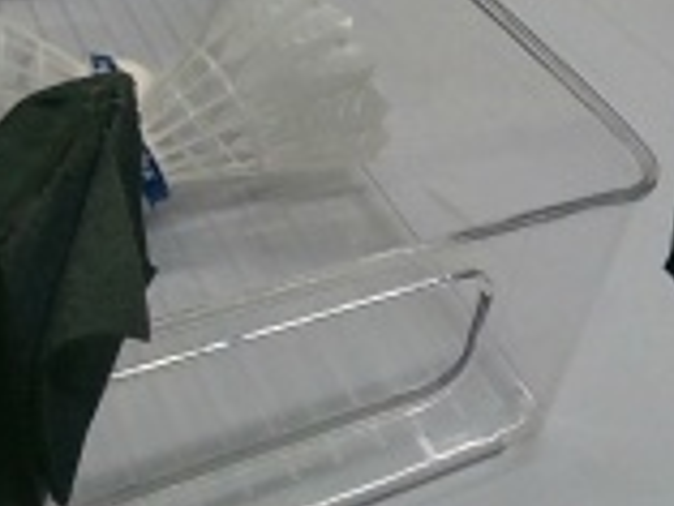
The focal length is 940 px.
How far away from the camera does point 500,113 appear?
20.5 centimetres

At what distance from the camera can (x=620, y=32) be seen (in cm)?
35.7

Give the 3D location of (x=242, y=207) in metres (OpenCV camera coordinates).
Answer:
(-0.026, -0.013, 0.260)

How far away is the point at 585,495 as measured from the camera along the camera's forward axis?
20.6 cm

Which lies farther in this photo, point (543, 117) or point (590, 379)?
point (590, 379)

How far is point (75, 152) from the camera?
0.091 metres

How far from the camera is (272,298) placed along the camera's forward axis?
0.136 m

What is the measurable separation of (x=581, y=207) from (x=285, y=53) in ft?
0.318

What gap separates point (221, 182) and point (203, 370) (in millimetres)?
131

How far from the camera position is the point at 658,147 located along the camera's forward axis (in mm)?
304

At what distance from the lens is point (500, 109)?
0.670 ft

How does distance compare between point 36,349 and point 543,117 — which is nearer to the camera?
point 36,349

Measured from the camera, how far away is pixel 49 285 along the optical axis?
3.33 inches

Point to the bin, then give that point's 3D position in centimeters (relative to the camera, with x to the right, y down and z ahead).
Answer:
(281,345), at (-0.8, 1.4, 14.5)

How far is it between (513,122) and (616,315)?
73 millimetres

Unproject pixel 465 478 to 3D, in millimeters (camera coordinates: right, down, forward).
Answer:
(28, 49, 205)

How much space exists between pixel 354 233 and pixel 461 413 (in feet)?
0.269

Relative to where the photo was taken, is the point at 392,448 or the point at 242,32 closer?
the point at 392,448
